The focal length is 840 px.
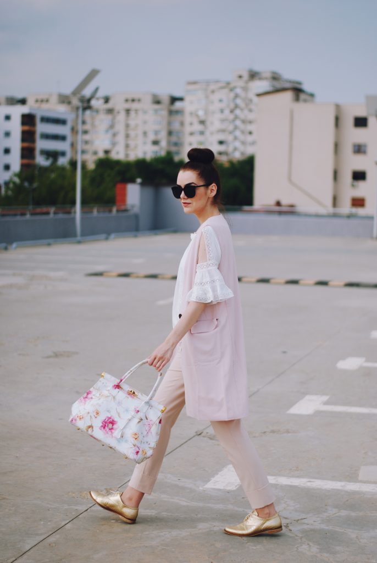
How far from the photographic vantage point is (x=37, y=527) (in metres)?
3.76

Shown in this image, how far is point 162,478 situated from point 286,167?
7131 centimetres

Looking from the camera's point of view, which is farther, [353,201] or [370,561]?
[353,201]

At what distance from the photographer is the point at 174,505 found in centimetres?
413

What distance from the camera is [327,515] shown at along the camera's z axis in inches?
158

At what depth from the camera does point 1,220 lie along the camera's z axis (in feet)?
86.4

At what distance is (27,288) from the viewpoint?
14.4m

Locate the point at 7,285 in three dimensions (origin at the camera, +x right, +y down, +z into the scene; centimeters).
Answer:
(-318, 7, 1475)

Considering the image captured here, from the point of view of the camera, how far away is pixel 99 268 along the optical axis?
740 inches

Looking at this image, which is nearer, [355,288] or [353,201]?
[355,288]

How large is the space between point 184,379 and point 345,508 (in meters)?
1.12

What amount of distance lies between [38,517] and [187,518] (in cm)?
69

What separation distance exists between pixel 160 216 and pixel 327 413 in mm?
32377

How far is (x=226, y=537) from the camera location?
146 inches

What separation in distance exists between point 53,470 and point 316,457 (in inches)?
61.6

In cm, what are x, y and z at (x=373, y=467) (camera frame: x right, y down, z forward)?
(107, 107, 482)

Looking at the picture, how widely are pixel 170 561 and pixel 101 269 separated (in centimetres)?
1531

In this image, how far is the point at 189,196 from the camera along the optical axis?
3.80 m

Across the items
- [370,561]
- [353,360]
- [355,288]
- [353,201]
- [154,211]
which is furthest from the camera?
[353,201]

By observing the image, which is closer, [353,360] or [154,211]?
[353,360]

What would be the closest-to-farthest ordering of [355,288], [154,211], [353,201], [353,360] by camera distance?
[353,360] → [355,288] → [154,211] → [353,201]

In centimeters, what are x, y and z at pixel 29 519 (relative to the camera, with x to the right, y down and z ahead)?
(-73, 110, 386)

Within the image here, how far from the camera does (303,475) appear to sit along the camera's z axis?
4.66 metres
